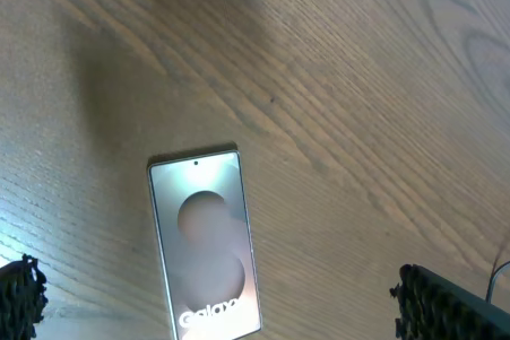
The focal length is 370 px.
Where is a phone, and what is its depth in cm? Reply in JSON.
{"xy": [197, 188], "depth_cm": 29.6}
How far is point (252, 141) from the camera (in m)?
0.33
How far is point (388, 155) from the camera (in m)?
0.40
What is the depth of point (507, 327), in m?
0.06
